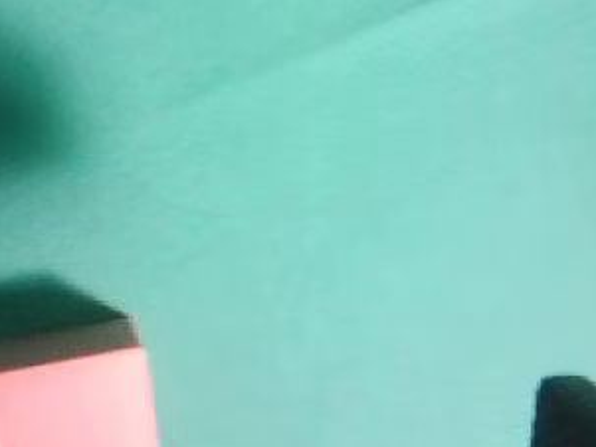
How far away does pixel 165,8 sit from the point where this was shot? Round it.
21 centimetres
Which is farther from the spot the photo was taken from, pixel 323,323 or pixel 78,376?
pixel 323,323
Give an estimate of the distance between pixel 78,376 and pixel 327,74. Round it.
8 centimetres
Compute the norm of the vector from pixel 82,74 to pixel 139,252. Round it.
4 centimetres
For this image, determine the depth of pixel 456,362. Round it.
23 centimetres
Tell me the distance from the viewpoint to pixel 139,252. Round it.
21 centimetres
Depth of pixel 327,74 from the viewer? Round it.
22 centimetres
